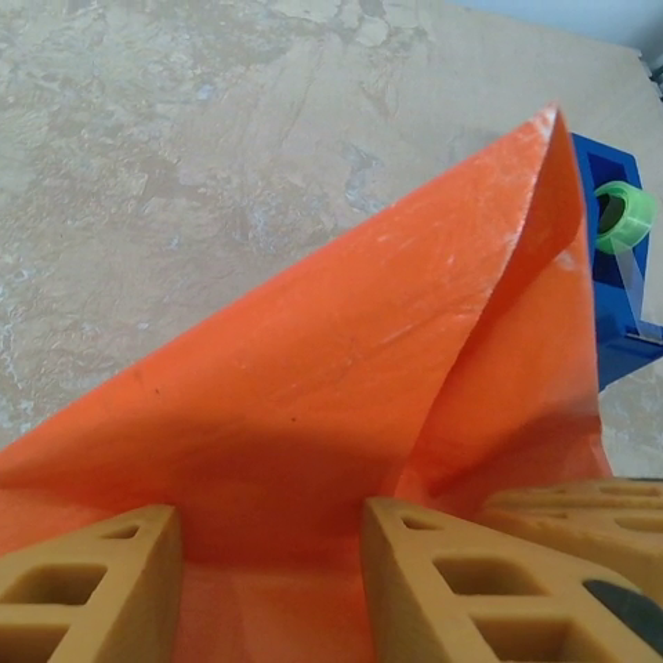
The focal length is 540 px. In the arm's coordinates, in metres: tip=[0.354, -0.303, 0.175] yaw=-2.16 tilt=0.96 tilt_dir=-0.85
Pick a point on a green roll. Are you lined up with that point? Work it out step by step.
Green roll: at (620, 214)
Going straight down, the gripper lands at: (266, 524)
Gap right in the image ≈ 0.252 m
Gap up in the image ≈ 0.190 m
Image right, in the arm's axes = (cos(yaw), sin(yaw)) = (cos(-2.16), sin(-2.16)) = (-0.556, -0.831)
Image up, in the arm's axes = (-sin(yaw), cos(yaw)) = (0.831, -0.556)
Move = gap right * image right + gap up * image up = 0.252 * (-0.556, -0.831) + 0.190 * (0.831, -0.556) = (0.018, -0.315) m
Goal = tip + move = (0.354, -0.303) + (0.018, -0.315) = (0.372, -0.618) m
Distance to move = sqrt(0.018^2 + (-0.315)^2) = 0.316 m
Lined up (within 0.02 m)? 0.316 >= 0.02, so no
